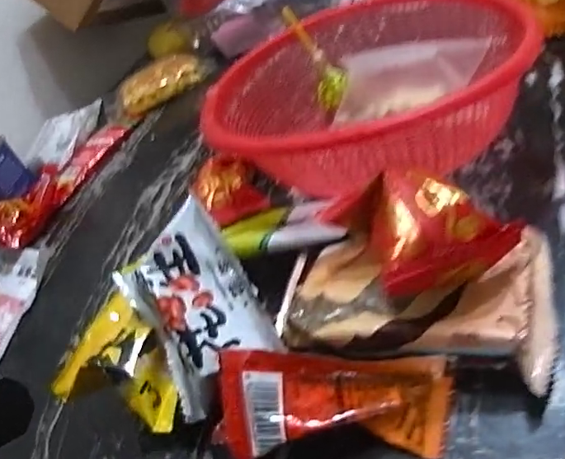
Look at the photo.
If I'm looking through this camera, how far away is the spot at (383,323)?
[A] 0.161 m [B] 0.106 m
A
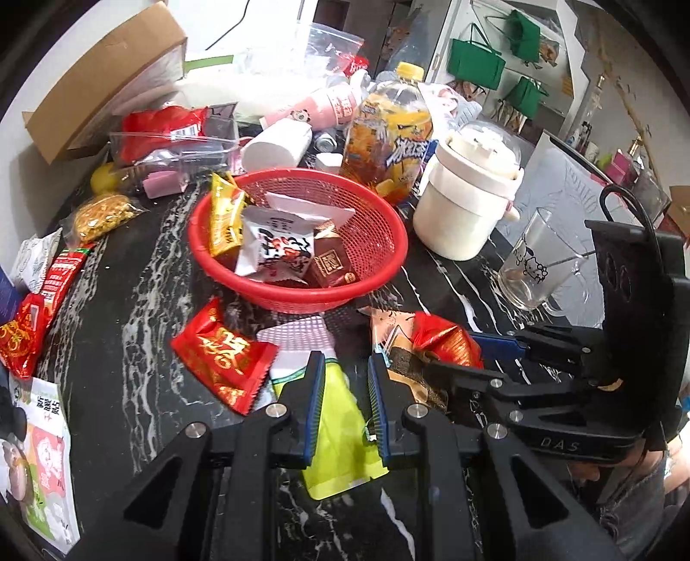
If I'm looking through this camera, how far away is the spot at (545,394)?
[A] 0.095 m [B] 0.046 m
A
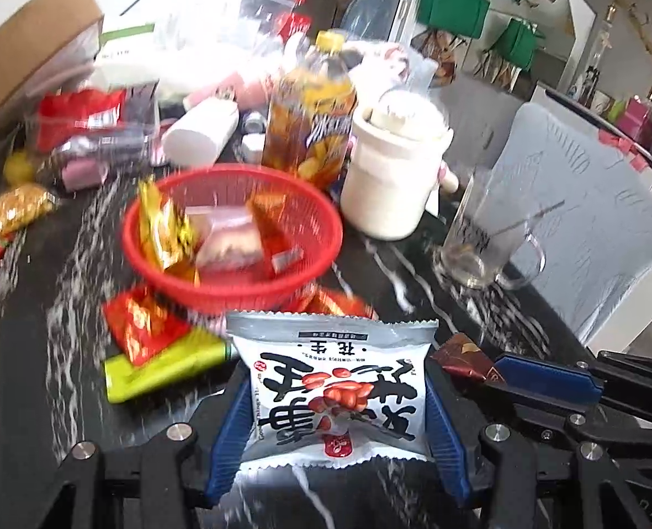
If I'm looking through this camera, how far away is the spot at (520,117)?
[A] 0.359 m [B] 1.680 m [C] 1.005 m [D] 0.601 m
D
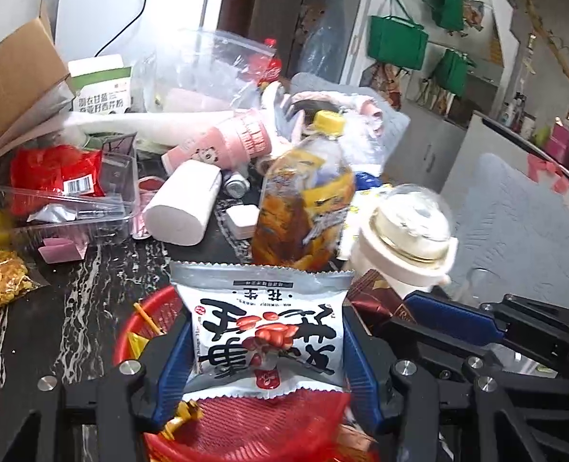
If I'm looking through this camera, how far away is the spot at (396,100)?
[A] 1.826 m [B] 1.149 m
A
